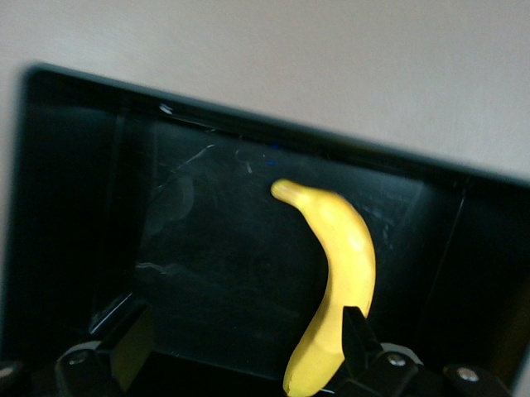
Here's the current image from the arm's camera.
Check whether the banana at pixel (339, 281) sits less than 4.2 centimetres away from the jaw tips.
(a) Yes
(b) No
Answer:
b
